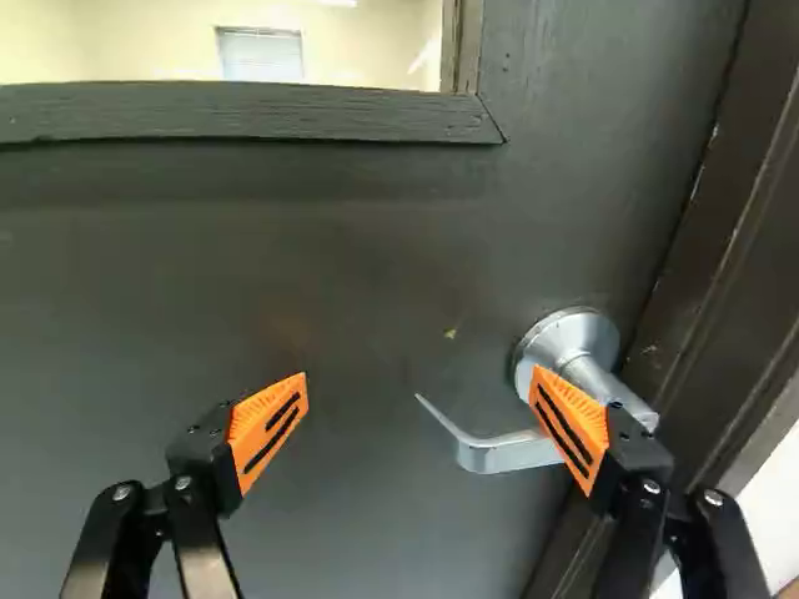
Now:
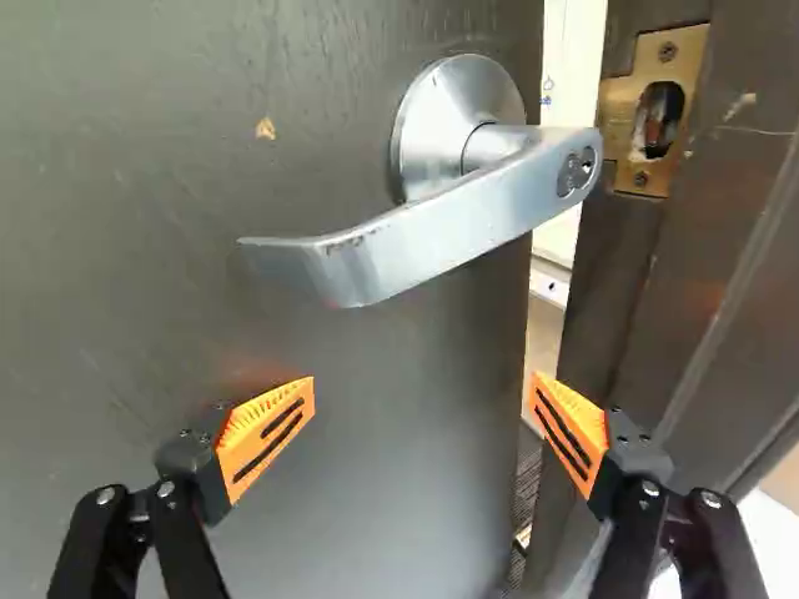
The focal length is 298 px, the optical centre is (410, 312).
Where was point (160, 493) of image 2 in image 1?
on the gripper
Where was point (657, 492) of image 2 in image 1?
on the gripper
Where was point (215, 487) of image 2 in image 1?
on the gripper
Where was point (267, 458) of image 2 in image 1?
moved
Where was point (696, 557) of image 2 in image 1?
on the gripper
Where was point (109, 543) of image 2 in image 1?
on the gripper
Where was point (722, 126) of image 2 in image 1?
[643, 354]
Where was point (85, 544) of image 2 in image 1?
on the gripper
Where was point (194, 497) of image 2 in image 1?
on the gripper
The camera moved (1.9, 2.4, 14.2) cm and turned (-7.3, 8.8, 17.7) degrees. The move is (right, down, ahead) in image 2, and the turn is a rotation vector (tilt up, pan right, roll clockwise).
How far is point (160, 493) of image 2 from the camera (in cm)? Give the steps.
Match in image 1: it moves with the camera, so can't triangulate
Estimated depth ≈ 9.8 cm
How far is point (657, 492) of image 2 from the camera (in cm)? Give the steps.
Match in image 1: it moves with the camera, so can't triangulate
Estimated depth ≈ 10.3 cm
